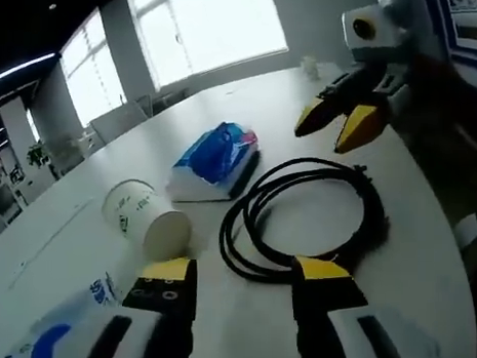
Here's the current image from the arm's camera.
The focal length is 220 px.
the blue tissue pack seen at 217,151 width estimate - 85 millimeters
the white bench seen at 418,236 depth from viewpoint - 126 millimeters
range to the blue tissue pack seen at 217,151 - 289 millimeters
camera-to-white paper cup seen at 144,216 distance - 167 millimeters
